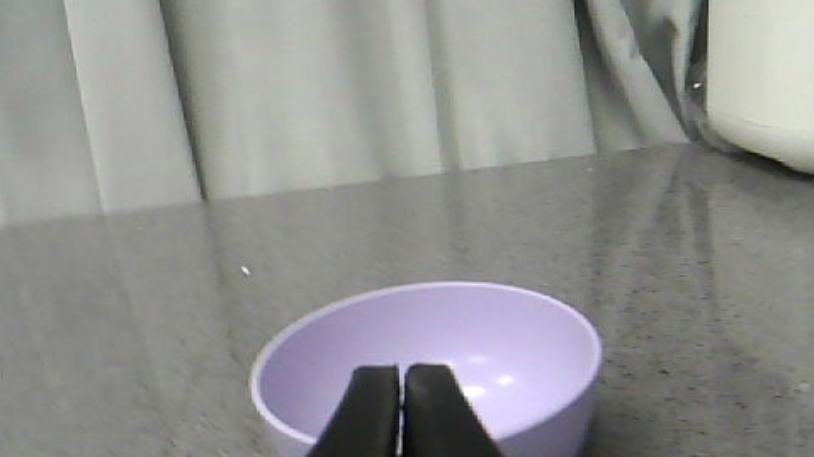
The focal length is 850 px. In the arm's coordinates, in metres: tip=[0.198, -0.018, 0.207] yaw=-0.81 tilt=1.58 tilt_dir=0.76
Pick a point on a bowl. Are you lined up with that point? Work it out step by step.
Bowl: at (519, 349)
Where the gripper would land if lowered vertically: below the picture
Offset right in the picture ≈ 0.045 m
Offset up in the picture ≈ 0.221 m
Picture right, in the arm's axes = (cos(yaw), sin(yaw)) = (cos(-0.81), sin(-0.81)) = (0.689, -0.724)
Picture up, in the arm's axes = (-sin(yaw), cos(yaw)) = (0.724, 0.689)
Move = offset right × picture right + offset up × picture up = 0.045 × (0.689, -0.724) + 0.221 × (0.724, 0.689) = (0.191, 0.120) m
New position = tip + move = (0.198, -0.018) + (0.191, 0.120) = (0.389, 0.102) m
Distance to move = √(0.191² + 0.120²) = 0.226 m
Lined up (within 0.02 m)? 0.226 ≥ 0.02, so no
